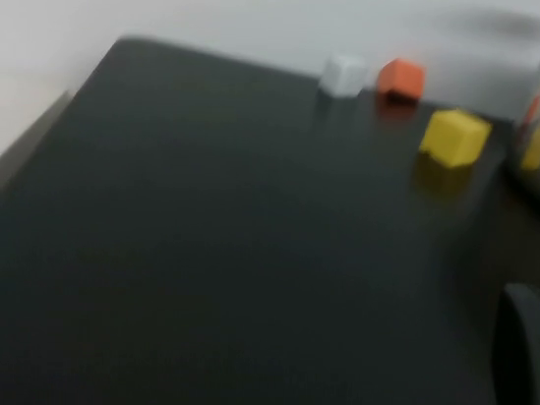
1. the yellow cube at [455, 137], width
50 mm
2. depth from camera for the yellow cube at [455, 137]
494 mm
